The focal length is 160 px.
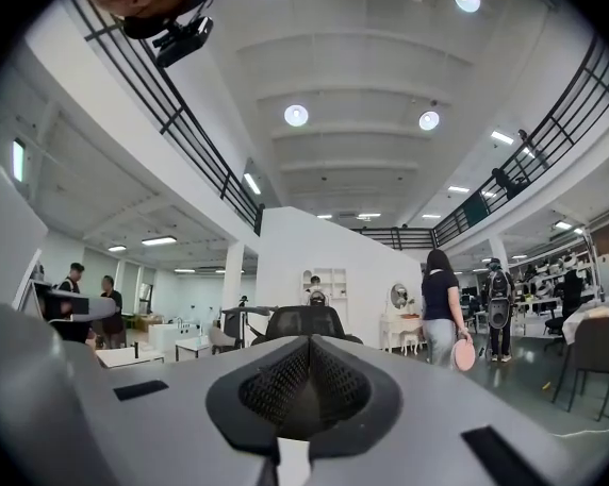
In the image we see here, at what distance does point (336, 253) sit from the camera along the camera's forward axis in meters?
3.703

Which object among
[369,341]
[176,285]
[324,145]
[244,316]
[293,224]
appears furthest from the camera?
[176,285]

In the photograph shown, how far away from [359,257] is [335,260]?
0.551 m

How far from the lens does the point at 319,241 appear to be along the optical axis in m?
3.891

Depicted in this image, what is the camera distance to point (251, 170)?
544.5 centimetres

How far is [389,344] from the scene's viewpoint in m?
2.602

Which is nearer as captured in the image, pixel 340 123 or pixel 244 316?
pixel 244 316

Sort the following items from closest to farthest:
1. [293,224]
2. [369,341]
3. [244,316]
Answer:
1. [244,316]
2. [369,341]
3. [293,224]

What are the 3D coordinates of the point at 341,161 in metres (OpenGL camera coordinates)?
(1.340, 3.075, -5.635)

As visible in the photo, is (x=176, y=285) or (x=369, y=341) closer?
(x=369, y=341)

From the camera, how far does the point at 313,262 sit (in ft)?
12.168

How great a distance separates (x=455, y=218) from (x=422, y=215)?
3513 millimetres

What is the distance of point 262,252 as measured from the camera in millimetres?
4073

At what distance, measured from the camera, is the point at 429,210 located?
671.3cm

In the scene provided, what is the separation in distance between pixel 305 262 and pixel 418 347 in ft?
10.677

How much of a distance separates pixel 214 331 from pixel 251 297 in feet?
13.439

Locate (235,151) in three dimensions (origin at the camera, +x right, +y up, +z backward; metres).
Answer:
(-1.743, 2.344, -3.698)

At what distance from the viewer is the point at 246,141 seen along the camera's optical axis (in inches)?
153.40

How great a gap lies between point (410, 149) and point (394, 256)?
4.280m

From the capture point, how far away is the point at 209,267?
590.3cm

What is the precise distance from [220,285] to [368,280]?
557.4cm

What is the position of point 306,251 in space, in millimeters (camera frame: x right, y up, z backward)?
(38, -204, -3844)

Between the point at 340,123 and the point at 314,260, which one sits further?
the point at 340,123
